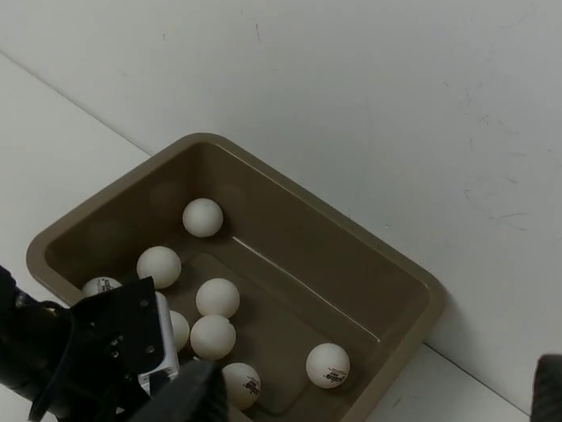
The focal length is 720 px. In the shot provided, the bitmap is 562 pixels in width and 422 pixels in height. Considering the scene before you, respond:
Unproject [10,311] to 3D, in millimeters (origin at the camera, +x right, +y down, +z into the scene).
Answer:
(-166, 62, 470)

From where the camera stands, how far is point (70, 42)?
822mm

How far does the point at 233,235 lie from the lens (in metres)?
0.77

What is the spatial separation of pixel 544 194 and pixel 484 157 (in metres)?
0.05

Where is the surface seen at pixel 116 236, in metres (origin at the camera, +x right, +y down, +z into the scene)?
(-0.152, 0.024, 0.697)

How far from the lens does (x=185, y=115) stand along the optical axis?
76.3cm

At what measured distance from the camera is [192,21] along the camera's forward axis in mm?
676

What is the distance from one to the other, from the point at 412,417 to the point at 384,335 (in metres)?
0.08

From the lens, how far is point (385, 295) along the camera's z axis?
67.5 centimetres

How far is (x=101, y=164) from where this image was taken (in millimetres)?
824

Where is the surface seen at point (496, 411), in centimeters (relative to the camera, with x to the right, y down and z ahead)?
(20.5, 19.2, 67.3)

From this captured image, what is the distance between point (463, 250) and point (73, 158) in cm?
44.5

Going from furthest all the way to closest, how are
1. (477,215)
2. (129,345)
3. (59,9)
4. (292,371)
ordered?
(59,9) > (292,371) > (477,215) > (129,345)

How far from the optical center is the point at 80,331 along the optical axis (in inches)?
19.41

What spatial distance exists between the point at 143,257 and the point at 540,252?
14.36 inches

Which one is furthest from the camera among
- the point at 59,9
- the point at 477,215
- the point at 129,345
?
the point at 59,9

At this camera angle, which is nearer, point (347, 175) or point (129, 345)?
point (129, 345)

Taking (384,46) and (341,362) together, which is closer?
(384,46)

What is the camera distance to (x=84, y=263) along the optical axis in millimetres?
676

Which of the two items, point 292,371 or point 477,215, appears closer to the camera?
point 477,215

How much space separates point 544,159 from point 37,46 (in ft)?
1.98

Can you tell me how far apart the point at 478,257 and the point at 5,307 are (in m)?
0.37

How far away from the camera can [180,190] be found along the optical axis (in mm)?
746
